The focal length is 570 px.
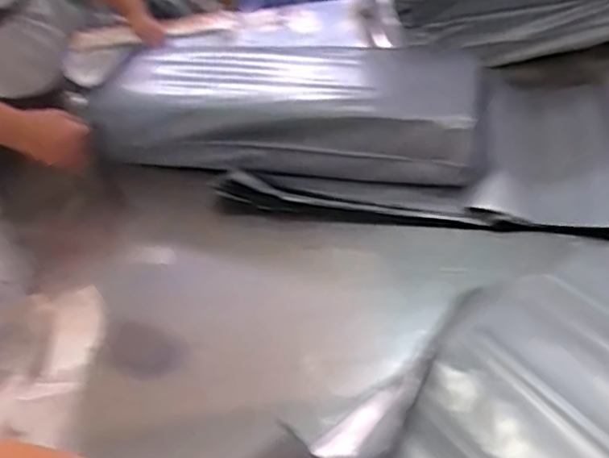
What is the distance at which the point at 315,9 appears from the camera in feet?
5.230

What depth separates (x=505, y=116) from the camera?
36.85 inches

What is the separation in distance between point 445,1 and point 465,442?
33.41 inches

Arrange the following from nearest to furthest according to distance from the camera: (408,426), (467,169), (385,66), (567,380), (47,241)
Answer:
(408,426) < (567,380) < (467,169) < (47,241) < (385,66)

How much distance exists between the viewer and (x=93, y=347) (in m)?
0.626

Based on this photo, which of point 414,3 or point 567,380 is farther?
point 414,3

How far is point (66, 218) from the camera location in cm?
89.1

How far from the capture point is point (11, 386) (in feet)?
1.996

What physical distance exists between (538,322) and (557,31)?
2.622 ft

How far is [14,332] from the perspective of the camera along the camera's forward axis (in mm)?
692

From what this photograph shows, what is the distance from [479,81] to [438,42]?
0.137 meters

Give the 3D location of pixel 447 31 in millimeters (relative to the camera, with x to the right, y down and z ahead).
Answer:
(276, -380, 1106)

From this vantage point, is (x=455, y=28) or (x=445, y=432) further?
(x=455, y=28)

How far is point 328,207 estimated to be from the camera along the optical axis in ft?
2.696

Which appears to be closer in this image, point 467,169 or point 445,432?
point 445,432

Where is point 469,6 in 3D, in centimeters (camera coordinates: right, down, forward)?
(32.0, -43.1, 111.4)

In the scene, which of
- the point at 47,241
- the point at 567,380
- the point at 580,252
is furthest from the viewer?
the point at 47,241

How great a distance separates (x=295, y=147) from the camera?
34.08 inches

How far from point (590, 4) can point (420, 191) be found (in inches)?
26.96

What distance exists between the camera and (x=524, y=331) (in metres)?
0.614

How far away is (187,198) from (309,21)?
907 mm

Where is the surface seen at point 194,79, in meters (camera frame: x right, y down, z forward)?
(-0.166, -0.226, 0.867)

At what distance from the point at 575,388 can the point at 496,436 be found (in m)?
0.117
